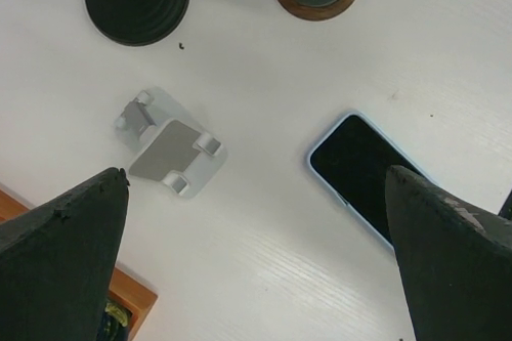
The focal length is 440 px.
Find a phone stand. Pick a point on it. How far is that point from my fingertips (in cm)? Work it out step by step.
Where the fingertips would meet: pixel (254, 175), depth ≈ 14.9 cm
Phone stand: pixel (181, 155), depth ≈ 41.2 cm
Forward = object depth − fingertip depth = 41.2 − 14.9 = 26.3 cm
Right of the fingertips ≈ -7.1 cm
Down from the fingertips ≈ 1.4 cm
Straight-line distance = √(forward² + right² + down²) = √(26.3² + (-7.1)² + 1.4²) = 27.3 cm
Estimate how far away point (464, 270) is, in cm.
9.1
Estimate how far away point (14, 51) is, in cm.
48.2
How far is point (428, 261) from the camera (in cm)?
11.0
